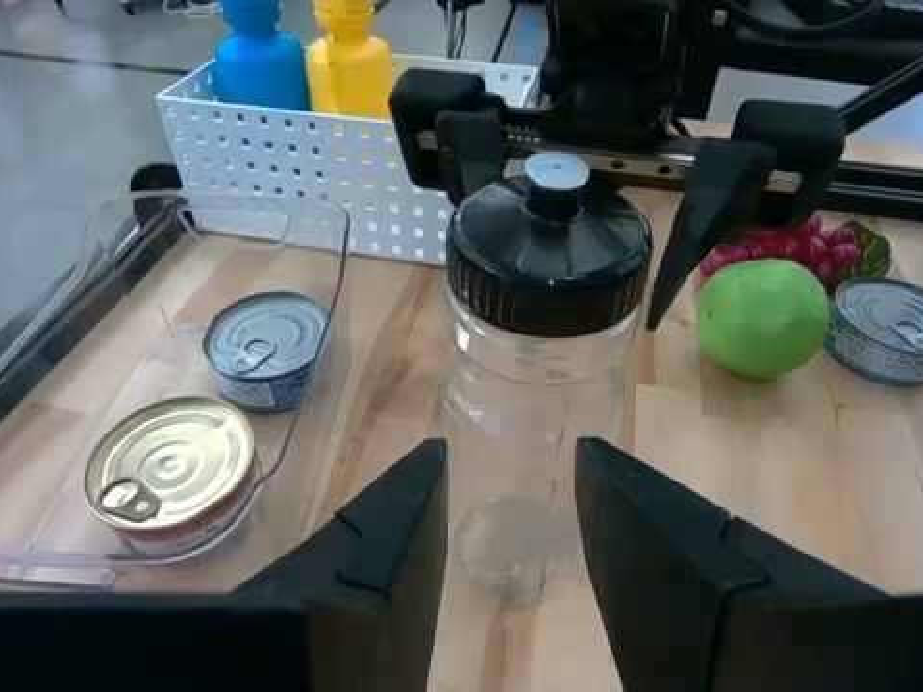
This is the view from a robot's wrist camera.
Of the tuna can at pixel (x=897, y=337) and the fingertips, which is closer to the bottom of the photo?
the fingertips

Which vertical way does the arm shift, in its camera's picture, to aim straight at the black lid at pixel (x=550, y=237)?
up

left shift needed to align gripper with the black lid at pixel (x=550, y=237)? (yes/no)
no

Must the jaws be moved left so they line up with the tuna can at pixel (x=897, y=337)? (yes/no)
no

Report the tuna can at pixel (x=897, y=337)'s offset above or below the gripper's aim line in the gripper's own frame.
down 80 mm

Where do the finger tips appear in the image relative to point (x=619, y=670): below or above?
above

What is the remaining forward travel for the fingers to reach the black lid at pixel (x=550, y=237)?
97 mm

